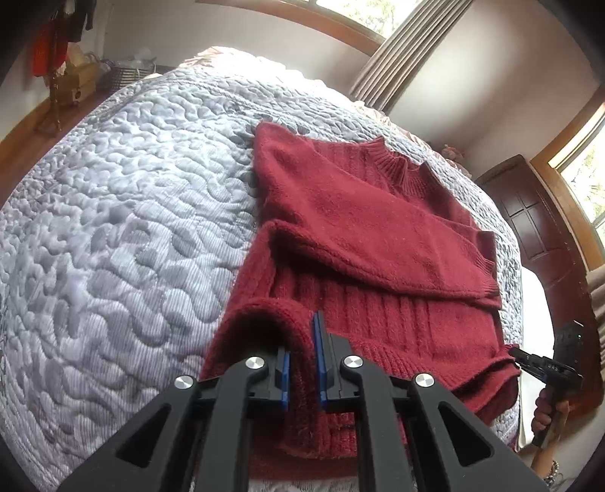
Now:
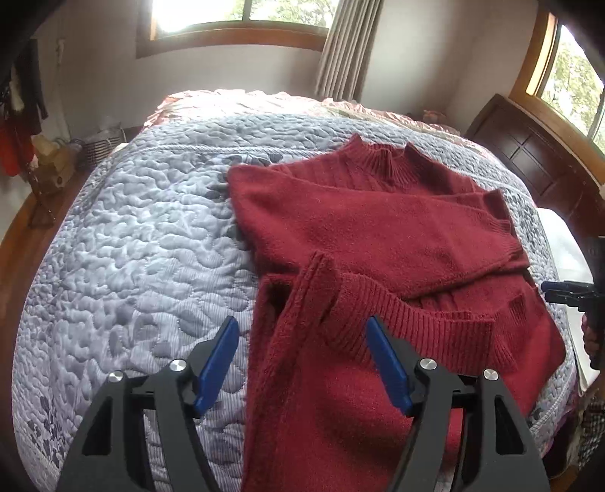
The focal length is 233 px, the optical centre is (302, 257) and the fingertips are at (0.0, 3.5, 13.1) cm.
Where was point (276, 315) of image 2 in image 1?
[270, 259]
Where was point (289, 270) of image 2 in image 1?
[295, 221]
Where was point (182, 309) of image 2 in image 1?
[180, 226]
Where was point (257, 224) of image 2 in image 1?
[275, 174]
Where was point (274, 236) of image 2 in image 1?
[288, 189]
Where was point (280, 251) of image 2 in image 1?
[290, 202]
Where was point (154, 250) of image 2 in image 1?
[168, 167]
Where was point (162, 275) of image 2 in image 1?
[170, 190]
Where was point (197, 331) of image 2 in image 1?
[187, 251]
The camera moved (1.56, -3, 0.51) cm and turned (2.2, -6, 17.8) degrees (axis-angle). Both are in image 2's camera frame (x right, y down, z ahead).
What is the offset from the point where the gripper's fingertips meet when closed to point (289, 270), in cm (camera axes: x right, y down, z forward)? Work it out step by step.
In image 1: (295, 221)
Lens distortion: small
Corrected for the turn = (295, 221) rotated by (-2.2, 6, -17.8) degrees = (310, 230)
Shift in y = 230 − 270 = -40 px
Pixels from centre = 230 − 257 = -27 px
Depth = (focal length × move down − pixels from centre × move ahead) ÷ shift = (233 × (-3) − (-27) × 0.51) ÷ (-40) = (-699 − (-13.77)) ÷ (-40) = -685.23 ÷ (-40) = 17.1 cm
Right of the camera = (x − centre x) × depth ÷ focal length = (289 − 302) × 17.1 ÷ 233 = -1.0 cm
Down from the camera = (y − centre y) × depth ÷ focal length = (270 − 257) × 17.1 ÷ 233 = 1.0 cm
From the fingertips = (right, down, depth) − fingertips = (-1.0, 1.0, 17.1) − (0.0, 3.5, 13.1) = (-1.0, -2.5, 4.0) cm
If I closed now, would that point be between the fingertips? no
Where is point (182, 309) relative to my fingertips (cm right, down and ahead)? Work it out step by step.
In image 1: (180, 226)
Lens distortion: too large to triangulate
Depth ≈ 15.6 cm
Right of the camera ≈ -9.0 cm
Down from the camera ≈ 3.9 cm
From the fingertips = (right, down, depth) − fingertips = (-9.0, 3.9, 15.6) − (0.0, 3.5, 13.1) = (-9.0, 0.4, 2.5) cm
If I closed now, would that point be between the fingertips? no
